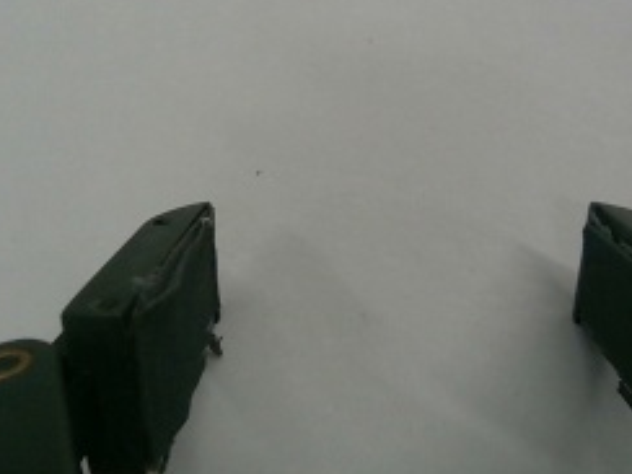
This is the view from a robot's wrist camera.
From the lens, the point at (630, 402) is about 0.091 meters away.
The z-distance from the camera to the point at (86, 221) is 0.118 meters.
The camera sees the point at (234, 413) at a depth of 0.099 meters.
A straight line from the point at (234, 413) to the point at (260, 192) would be 0.044 meters long.
